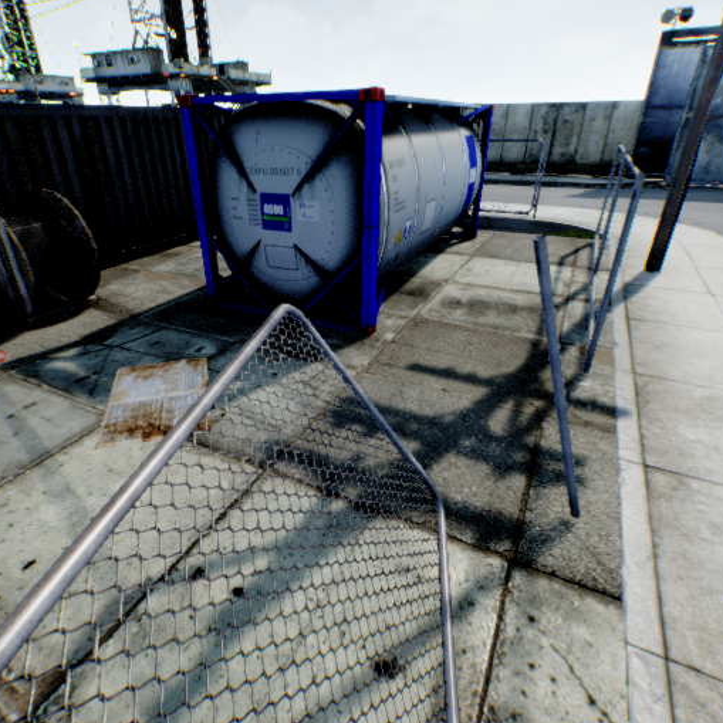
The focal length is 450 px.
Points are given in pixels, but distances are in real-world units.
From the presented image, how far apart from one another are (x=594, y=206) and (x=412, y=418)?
1640cm

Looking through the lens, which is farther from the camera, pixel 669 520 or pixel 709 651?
pixel 669 520

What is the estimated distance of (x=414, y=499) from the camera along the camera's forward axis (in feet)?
12.1

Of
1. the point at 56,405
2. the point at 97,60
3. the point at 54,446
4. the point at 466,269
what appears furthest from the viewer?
the point at 97,60

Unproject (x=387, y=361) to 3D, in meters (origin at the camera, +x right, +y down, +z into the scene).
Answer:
(0.31, 0.00, 5.79)

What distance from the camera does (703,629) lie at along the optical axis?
2833mm

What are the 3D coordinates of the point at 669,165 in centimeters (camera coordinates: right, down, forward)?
(1495, -956, 2315)

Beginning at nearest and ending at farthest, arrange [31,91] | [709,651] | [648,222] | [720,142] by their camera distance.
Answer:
[709,651]
[648,222]
[720,142]
[31,91]

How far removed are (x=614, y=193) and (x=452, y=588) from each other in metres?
7.40

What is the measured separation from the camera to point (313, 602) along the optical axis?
9.39 feet

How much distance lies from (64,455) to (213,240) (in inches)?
159

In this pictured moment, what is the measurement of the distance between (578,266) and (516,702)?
8947 mm

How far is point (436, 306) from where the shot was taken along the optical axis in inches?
297

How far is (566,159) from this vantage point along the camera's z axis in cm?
2474

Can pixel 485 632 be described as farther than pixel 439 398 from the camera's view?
No

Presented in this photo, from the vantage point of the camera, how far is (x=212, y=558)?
3116mm

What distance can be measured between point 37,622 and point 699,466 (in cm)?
486

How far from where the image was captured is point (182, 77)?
3729cm

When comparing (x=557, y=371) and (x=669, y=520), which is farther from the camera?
(x=669, y=520)

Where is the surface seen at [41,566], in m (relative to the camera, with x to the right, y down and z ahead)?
(-2.21, 1.41, 3.00)

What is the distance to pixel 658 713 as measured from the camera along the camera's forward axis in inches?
95.3

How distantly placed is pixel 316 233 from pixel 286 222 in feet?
1.53

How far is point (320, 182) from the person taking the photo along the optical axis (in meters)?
5.86
